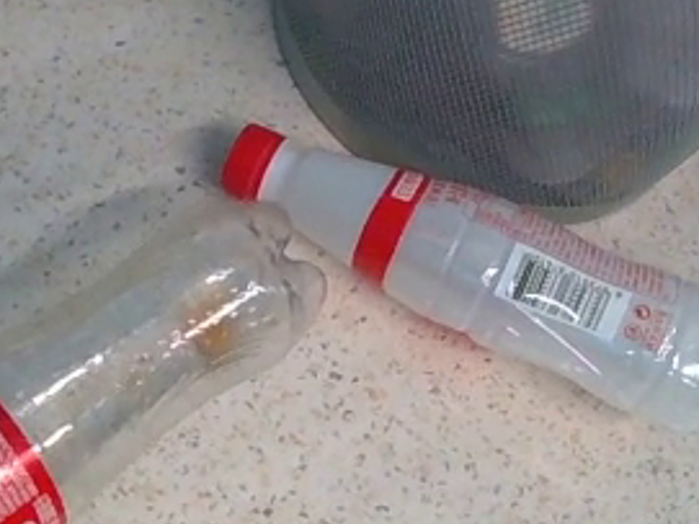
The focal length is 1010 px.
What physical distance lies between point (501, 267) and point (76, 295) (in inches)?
5.92

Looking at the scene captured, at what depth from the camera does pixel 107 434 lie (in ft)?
1.018

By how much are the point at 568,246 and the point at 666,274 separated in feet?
0.125

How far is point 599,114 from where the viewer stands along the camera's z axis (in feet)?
1.207

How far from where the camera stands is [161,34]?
1.450 ft

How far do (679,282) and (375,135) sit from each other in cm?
13.4

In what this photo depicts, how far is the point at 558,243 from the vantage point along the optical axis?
0.374 metres

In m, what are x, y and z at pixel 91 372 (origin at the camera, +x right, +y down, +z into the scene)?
(-0.079, 0.034, 0.310)

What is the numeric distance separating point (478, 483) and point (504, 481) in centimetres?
1.1

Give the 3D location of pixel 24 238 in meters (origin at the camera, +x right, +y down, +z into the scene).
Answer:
(-0.122, -0.009, 0.374)

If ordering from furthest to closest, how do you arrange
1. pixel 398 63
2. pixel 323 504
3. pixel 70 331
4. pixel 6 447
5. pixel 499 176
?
pixel 499 176
pixel 398 63
pixel 323 504
pixel 70 331
pixel 6 447

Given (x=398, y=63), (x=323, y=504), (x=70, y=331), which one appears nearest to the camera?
(x=70, y=331)

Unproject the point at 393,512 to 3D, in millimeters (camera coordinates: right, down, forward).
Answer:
(15, 88, 363)

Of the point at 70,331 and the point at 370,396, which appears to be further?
the point at 370,396

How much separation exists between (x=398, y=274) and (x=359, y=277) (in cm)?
3.4

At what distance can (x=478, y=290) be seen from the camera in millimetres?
368

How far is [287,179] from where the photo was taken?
38.8cm

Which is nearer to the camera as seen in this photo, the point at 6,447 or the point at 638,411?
the point at 6,447

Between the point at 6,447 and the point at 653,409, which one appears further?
the point at 653,409

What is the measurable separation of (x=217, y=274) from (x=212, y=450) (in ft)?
0.201

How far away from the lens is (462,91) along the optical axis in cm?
37.3

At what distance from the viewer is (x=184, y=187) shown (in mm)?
406

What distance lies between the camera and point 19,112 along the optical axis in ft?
1.315
